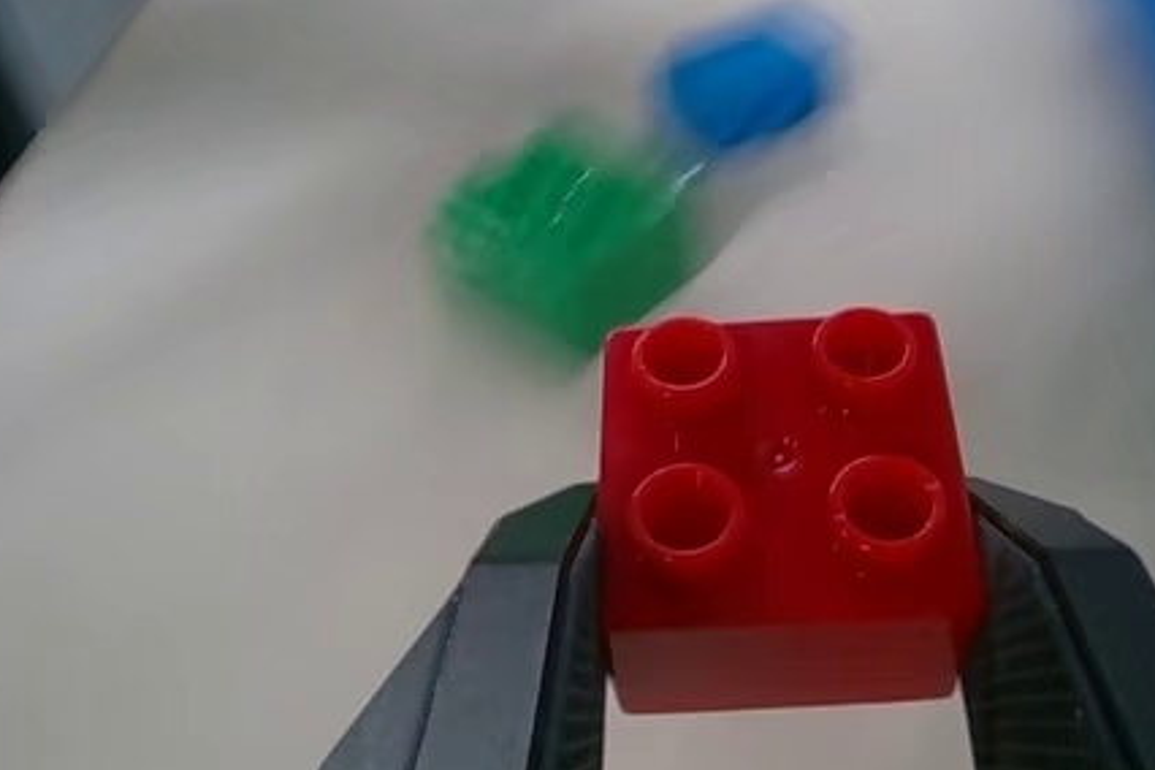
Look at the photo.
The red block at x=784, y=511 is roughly 3 centimeters across.
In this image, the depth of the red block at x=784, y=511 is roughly 9 centimeters.
